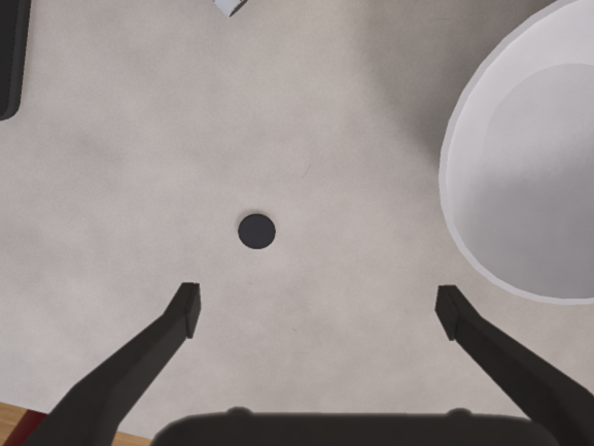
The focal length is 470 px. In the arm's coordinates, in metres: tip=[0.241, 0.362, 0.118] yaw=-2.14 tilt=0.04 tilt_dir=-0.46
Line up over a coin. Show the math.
Coin: pixel (256, 231)
Spot straight below the gripper: (308, 196)
Error right in the image ≈ -0.026 m
Error up in the image ≈ -0.018 m
Image right, in the arm's axes = (cos(yaw), sin(yaw)) = (cos(-2.14), sin(-2.14)) = (-0.539, -0.842)
Image up, in the arm's axes = (-sin(yaw), cos(yaw)) = (0.842, -0.539)
Move = error right · image right + error up · image up = -0.026 · (-0.539, -0.842) + (-0.018) · (0.842, -0.539) = (-0.001, 0.032) m
Target = tip + move = (0.241, 0.362) + (-0.001, 0.032) = (0.240, 0.394) m
Length of the move = √((-0.001)² + 0.032²) = 0.032 m
Lined up already (within 0.02 m)? 0.032 ≥ 0.02, so no
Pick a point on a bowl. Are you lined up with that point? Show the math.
Bowl: pixel (564, 150)
Spot straight below the gripper: (308, 196)
Error right in the image ≈ 0.118 m
Error up in the image ≈ 0.026 m
Image right, in the arm's axes = (cos(yaw), sin(yaw)) = (cos(-2.14), sin(-2.14)) = (-0.539, -0.842)
Image up, in the arm's axes = (-sin(yaw), cos(yaw)) = (0.842, -0.539)
Move = error right · image right + error up · image up = 0.118 · (-0.539, -0.842) + 0.026 · (0.842, -0.539) = (-0.042, -0.113) m
Target = tip + move = (0.241, 0.362) + (-0.042, -0.113) = (0.199, 0.249) m
Length of the move = √((-0.042)² + (-0.113)²) = 0.121 m
Lined up (within 0.02 m)? 0.121 ≥ 0.02, so no
